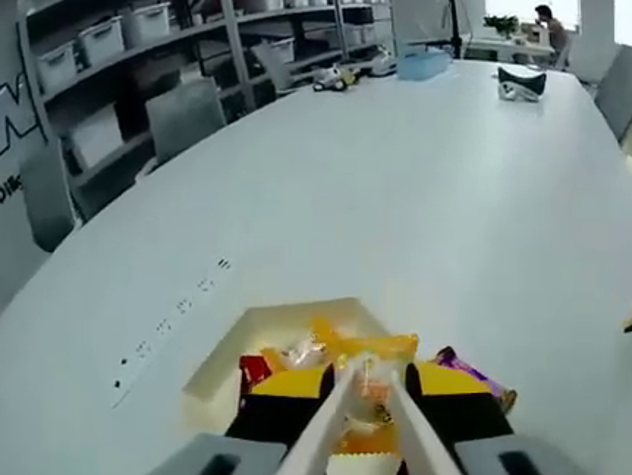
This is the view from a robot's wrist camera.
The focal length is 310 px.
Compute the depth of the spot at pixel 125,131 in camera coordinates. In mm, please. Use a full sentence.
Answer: The camera sees the spot at pixel 125,131 at a depth of 1881 millimeters.
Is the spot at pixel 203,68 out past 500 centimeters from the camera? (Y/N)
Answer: N
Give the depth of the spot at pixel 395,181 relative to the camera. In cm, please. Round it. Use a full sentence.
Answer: From the viewpoint of this photo, the spot at pixel 395,181 is 50 centimeters away.
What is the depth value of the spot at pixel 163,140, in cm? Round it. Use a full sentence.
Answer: Measured from the camera, the spot at pixel 163,140 is 160 centimeters away.
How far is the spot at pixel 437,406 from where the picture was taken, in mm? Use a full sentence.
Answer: The estimated depth of the spot at pixel 437,406 from the camera is 71 millimeters.
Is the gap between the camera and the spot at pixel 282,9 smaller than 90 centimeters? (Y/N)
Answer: N
